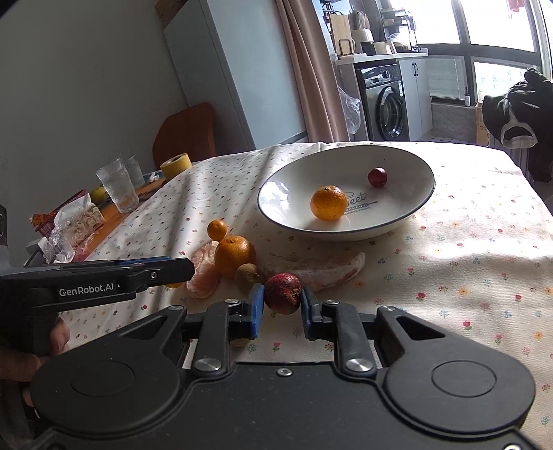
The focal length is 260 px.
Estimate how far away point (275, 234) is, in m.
0.29
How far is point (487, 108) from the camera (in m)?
0.73
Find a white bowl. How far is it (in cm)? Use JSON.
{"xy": [375, 211], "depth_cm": 27.1}
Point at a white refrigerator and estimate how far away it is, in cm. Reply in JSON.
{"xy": [227, 47], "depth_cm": 84.5}
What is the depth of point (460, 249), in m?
0.19
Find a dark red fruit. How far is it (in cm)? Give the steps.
Location: (283, 289)
Edges: (282, 273), (282, 314)
Size in the image = 314 - 273 = 41 px
True size ≈ 2.1 cm
Depth = focal length × true size / size in the image = 260 × 2.1 / 41 = 13.3 cm
